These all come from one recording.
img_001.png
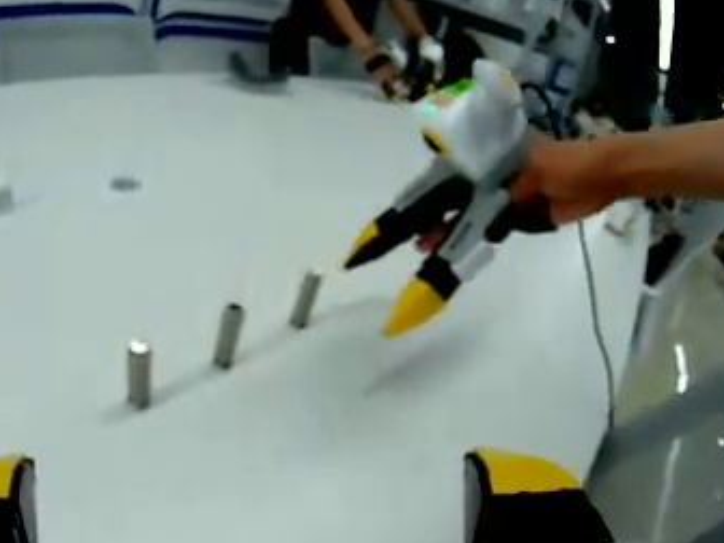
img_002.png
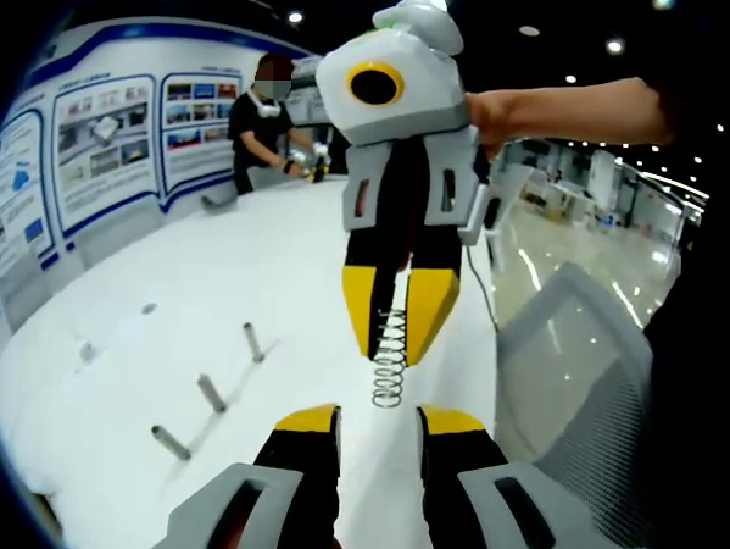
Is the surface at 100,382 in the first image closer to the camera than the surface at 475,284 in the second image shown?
Yep.
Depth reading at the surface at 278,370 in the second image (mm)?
292mm.
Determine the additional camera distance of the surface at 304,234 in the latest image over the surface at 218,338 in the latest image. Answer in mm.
363mm.
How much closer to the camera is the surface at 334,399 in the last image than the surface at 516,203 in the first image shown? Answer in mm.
66mm.
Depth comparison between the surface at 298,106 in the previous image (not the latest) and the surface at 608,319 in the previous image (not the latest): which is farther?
The surface at 298,106 in the previous image (not the latest).
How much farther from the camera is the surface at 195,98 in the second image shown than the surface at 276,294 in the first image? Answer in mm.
1091mm.
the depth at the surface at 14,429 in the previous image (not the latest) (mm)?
216mm.
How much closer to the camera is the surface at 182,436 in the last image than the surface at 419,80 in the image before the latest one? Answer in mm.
1366mm.
